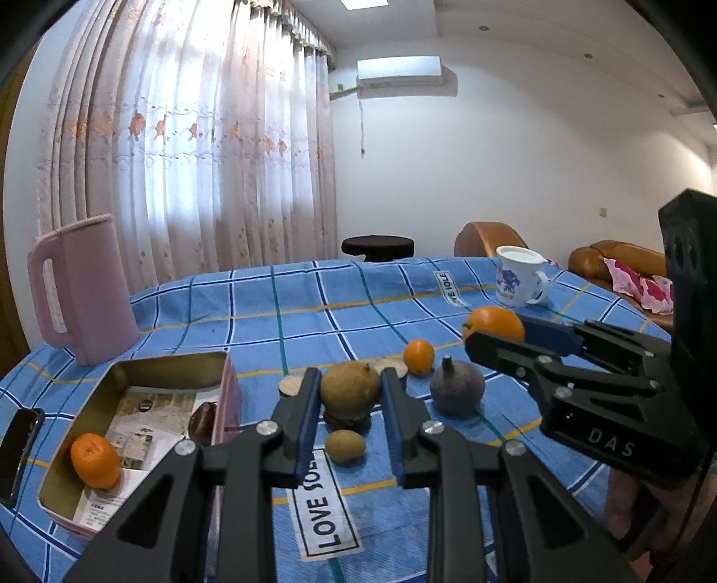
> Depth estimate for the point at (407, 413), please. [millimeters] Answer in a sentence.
The range from the camera to the point at (407, 413) is 86 millimetres.
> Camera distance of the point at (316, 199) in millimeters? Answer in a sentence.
The camera sees the point at (316, 199) at a depth of 2196 millimetres.
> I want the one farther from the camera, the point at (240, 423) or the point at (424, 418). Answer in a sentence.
Between the point at (240, 423) and the point at (424, 418), the greater distance from the camera belongs to the point at (240, 423).
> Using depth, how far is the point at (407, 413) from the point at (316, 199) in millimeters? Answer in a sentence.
A string stretched from the point at (407, 413) to the point at (316, 199) would measure 2332 millimetres.
